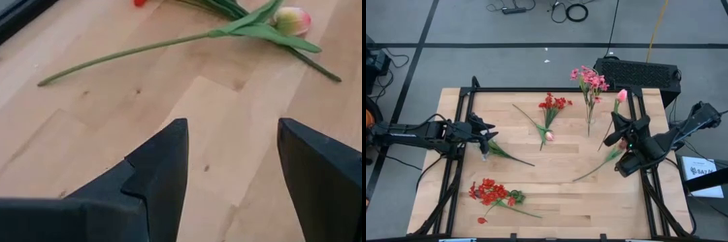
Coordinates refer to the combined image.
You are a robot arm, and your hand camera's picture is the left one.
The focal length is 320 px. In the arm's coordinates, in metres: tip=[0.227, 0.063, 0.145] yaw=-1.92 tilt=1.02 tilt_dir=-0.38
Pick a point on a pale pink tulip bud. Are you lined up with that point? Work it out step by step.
Pale pink tulip bud: pixel (293, 22)
Going straight down, the gripper lands at: (210, 239)
Gap right in the picture ≈ 0.090 m
Gap up in the picture ≈ 0.203 m
Picture right, in the arm's axes = (cos(yaw), sin(yaw)) = (cos(-1.92), sin(-1.92)) = (-0.342, -0.940)
Picture up, in the arm's axes = (-sin(yaw), cos(yaw)) = (0.940, -0.342)
Move = gap right * picture right + gap up * picture up = 0.090 * (-0.342, -0.940) + 0.203 * (0.940, -0.342) = (0.160, -0.154) m
Goal = tip + move = (0.227, 0.063) + (0.160, -0.154) = (0.387, -0.091) m
Distance to move = sqrt(0.160^2 + (-0.154)^2) = 0.222 m
Lined up (within 0.02 m)? 0.222 >= 0.02, so no
